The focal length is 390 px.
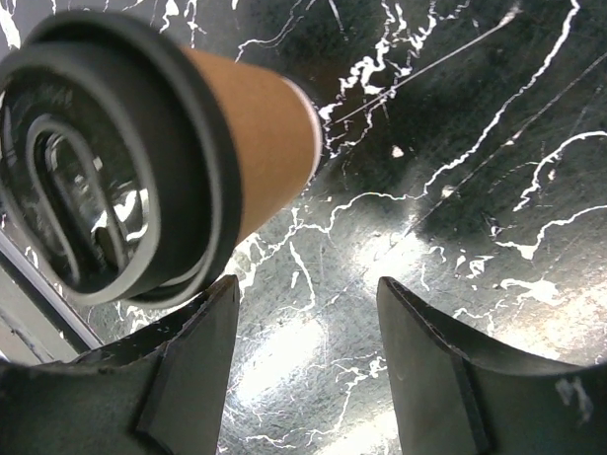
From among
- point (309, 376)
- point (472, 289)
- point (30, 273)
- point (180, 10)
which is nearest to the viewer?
point (472, 289)

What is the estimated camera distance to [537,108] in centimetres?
13.8

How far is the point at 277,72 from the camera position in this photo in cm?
18.0

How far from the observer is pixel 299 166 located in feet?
0.51

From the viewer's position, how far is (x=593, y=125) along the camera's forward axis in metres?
0.13

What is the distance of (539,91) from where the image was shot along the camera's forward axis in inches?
5.35

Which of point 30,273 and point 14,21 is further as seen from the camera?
point 30,273

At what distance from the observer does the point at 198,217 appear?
0.10 m

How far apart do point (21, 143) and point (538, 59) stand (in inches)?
6.64

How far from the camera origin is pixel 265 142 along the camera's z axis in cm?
12.1

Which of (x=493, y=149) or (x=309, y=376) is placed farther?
(x=309, y=376)

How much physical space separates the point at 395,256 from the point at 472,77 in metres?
0.08

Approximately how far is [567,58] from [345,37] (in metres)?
0.08

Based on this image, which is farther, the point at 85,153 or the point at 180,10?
the point at 180,10

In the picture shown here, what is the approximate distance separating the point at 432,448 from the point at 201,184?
82 mm

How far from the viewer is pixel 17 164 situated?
11.6cm

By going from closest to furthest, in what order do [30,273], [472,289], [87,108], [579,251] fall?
1. [87,108]
2. [579,251]
3. [472,289]
4. [30,273]

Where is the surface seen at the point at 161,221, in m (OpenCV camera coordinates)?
(-0.034, -0.001, 0.092)

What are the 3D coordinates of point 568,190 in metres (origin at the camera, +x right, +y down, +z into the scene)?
(0.099, -0.014, 0.141)

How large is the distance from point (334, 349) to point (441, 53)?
156 millimetres

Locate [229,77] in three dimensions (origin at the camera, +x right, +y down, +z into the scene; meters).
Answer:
(-0.022, -0.045, 0.117)

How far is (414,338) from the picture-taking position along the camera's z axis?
0.320ft

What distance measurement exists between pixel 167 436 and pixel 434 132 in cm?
13.9
